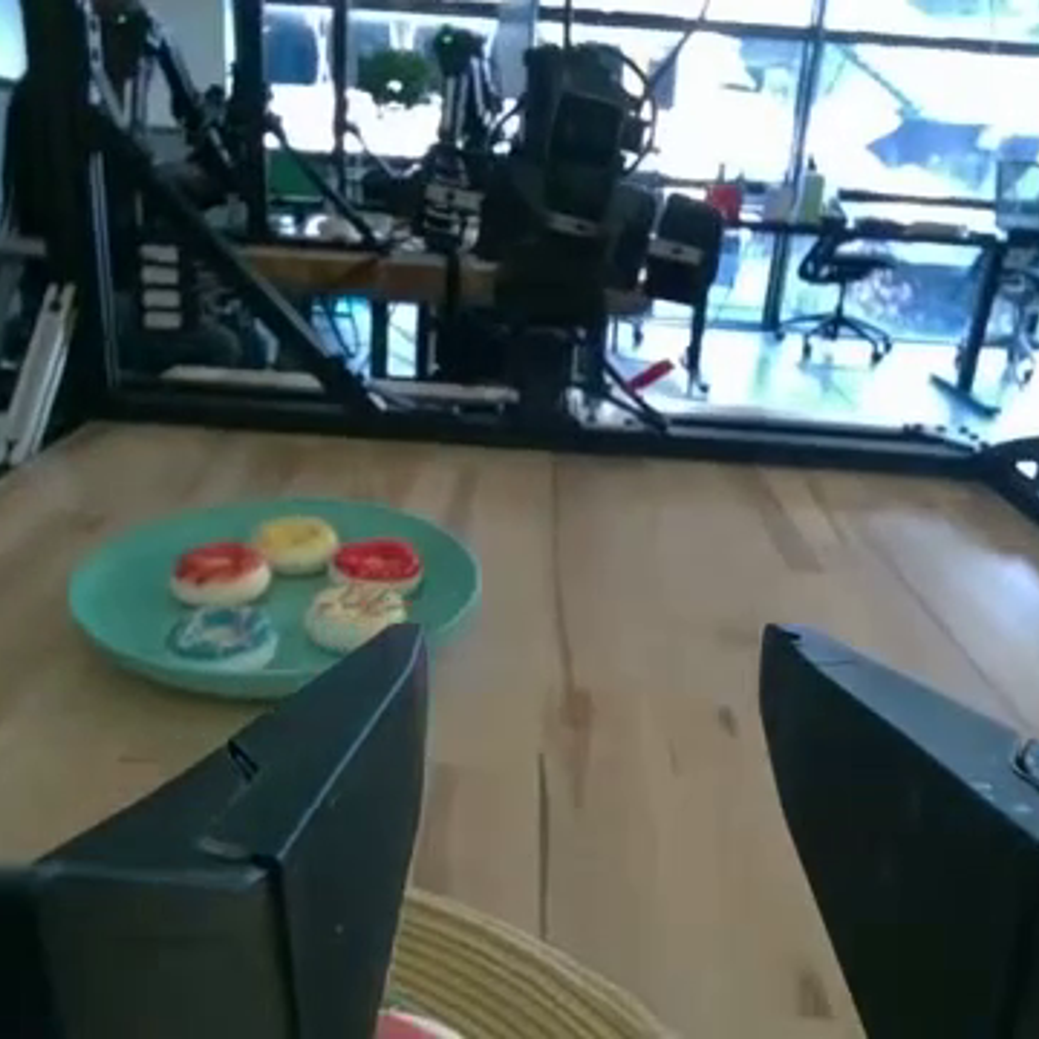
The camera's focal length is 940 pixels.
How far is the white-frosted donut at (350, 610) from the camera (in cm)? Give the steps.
Physical size ~ 4.6 cm
Opposite edges: (307, 617), (405, 617)
Size in pixels = 405 - 307 = 98 px
Depth = focal length * physical size / size in pixels = 940 * 4.6 / 98 = 44.1 cm
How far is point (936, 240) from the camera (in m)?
4.375
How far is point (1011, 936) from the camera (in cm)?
6.3
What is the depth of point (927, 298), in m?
4.549
